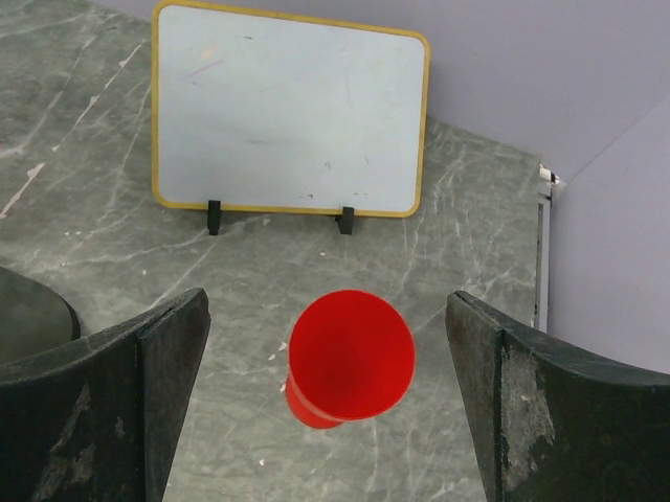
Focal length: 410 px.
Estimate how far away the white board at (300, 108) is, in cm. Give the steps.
Real size ≈ 29.7 cm
Endpoints: (153, 103), (424, 114)
Apparent size = √((424 − 153)² + (114 − 103)²) = 271 px
Distance = focal length × real size ÷ apparent size = 410 × 29.7 ÷ 271 = 44.9 cm
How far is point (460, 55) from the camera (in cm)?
51.3
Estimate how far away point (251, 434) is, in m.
0.380
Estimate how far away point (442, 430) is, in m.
0.413
